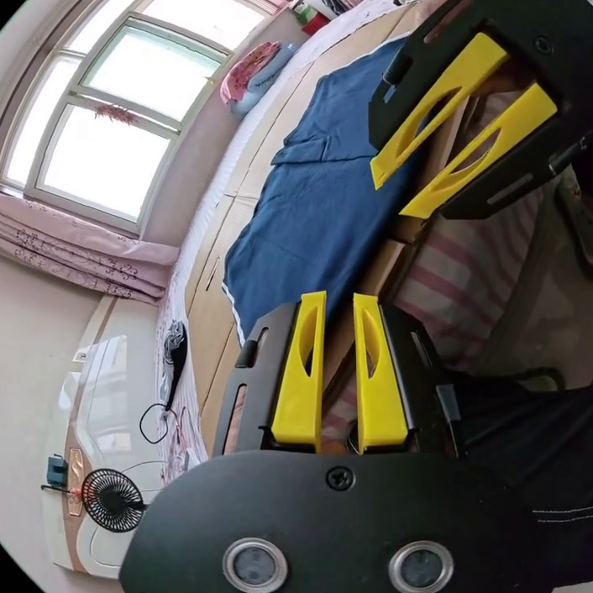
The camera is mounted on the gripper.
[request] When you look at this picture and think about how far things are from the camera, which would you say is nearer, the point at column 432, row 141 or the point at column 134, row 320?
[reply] the point at column 432, row 141
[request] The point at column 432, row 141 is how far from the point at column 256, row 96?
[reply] 311.4 cm
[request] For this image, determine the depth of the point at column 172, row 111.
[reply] 295.3 cm
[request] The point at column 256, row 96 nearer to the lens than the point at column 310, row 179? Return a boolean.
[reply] false
